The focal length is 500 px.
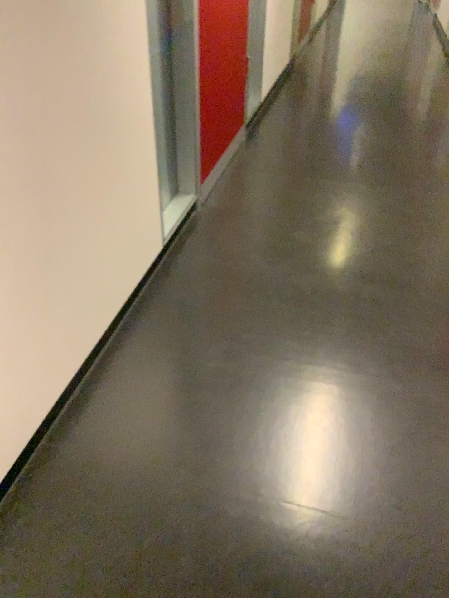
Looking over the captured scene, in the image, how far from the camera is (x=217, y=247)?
7.17 feet

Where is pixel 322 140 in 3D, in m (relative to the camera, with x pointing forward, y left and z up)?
(3.26, -0.65, 0.99)

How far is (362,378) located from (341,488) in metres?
0.40

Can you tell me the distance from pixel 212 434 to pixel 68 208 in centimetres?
72

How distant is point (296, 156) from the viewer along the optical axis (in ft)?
9.93

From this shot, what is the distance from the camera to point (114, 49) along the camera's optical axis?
4.52 feet

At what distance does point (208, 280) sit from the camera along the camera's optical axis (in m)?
1.99

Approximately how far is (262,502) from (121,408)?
1.60 feet

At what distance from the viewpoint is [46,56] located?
1083mm

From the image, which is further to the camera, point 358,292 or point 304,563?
point 358,292

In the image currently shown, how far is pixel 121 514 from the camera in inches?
47.6

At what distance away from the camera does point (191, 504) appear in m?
1.23

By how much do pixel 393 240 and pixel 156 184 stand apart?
3.55 feet

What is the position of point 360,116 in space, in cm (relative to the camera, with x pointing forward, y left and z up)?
(366, -100, 129)

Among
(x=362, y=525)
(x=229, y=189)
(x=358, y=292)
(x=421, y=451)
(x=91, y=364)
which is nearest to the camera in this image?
(x=362, y=525)

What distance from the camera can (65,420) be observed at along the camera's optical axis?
4.67 feet

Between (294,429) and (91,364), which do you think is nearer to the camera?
(294,429)

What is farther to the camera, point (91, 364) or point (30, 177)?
point (91, 364)

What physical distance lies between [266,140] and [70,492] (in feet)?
8.42

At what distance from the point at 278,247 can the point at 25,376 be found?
1276 mm

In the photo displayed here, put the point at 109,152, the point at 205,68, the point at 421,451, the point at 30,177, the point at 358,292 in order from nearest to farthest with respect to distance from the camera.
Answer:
1. the point at 30,177
2. the point at 421,451
3. the point at 109,152
4. the point at 358,292
5. the point at 205,68

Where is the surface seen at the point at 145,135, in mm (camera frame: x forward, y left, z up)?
(1675, 263, 526)

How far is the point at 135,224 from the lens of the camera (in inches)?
68.3
